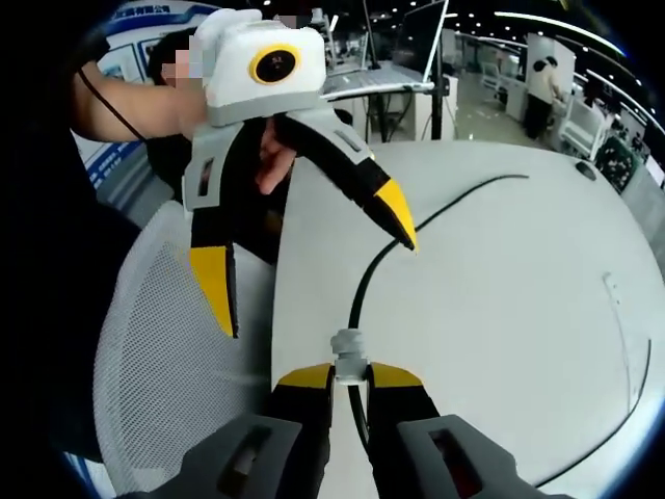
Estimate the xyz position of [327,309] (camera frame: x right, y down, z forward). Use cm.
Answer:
(-1.8, 5.9, 25.3)

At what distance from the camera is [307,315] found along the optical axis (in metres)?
0.25

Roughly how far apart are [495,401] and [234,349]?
0.32 m

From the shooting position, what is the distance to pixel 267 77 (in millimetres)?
83

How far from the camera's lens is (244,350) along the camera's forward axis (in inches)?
9.88

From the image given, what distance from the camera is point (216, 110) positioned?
8.8cm

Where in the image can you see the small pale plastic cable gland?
(351, 353)

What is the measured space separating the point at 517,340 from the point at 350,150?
0.27m

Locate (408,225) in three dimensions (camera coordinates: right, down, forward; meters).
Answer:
(0.046, -0.023, 0.147)

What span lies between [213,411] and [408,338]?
0.25 m

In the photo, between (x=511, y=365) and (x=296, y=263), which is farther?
(x=296, y=263)

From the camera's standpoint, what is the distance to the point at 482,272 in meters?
0.24

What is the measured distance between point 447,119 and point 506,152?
141.0 centimetres

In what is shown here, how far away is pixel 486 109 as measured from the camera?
94.33 inches

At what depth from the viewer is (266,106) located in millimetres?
104

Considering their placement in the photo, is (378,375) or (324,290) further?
(324,290)

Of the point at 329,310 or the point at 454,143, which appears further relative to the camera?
the point at 454,143

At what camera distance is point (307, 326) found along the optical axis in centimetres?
24.3
